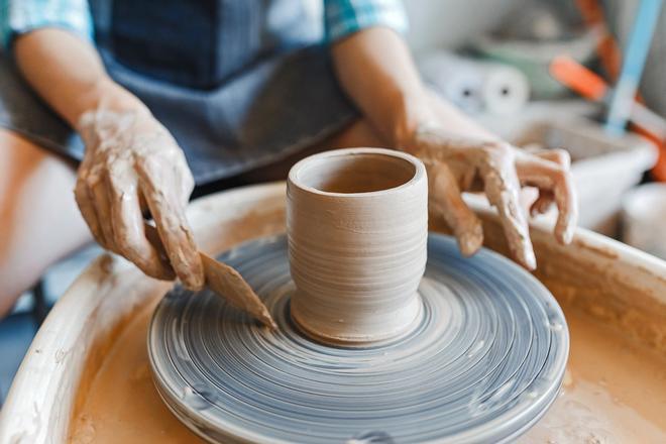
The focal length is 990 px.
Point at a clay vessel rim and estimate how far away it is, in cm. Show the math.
Location: (357, 152)
Edges: (288, 176), (425, 168)
Span in the image = √((425 - 288)² + (176 - 168)²) = 137 px
Physical span ≈ 9.2 cm
Distance from the camera = focal length · physical span / span in the image = 990 · 9.2 / 137 = 66.5 cm
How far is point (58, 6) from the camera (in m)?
0.915
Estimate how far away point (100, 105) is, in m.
0.819
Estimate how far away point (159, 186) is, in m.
0.711
